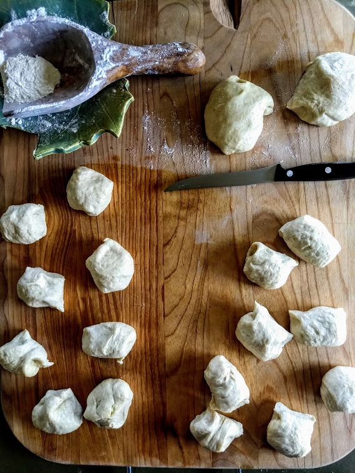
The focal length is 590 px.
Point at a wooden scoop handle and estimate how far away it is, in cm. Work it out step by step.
Location: (156, 60)
Endpoints: (111, 62), (204, 57)
Apparent size = sqrt((204 - 111)^2 + (62 - 57)^2) = 93 px
True size: about 10.0 cm
Depth = focal length * true size / apparent size = 590 * 10.0 / 93 = 63.4 cm
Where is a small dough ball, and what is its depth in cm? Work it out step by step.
Location: (236, 114)
Endpoints: (224, 152), (247, 80)
Apparent size = sqrt((247 - 224)^2 + (152 - 80)^2) = 76 px
True size: about 8.1 cm
Depth = focal length * true size / apparent size = 590 * 8.1 / 76 = 62.9 cm
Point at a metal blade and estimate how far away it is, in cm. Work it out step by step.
Location: (226, 179)
Endpoints: (164, 191), (274, 173)
Apparent size = sqrt((274 - 164)^2 + (191 - 173)^2) = 111 px
True size: about 12.3 cm
Depth = focal length * true size / apparent size = 590 * 12.3 / 111 = 65.4 cm
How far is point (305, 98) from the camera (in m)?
0.637
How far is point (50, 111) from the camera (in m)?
0.637
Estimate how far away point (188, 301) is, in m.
0.665
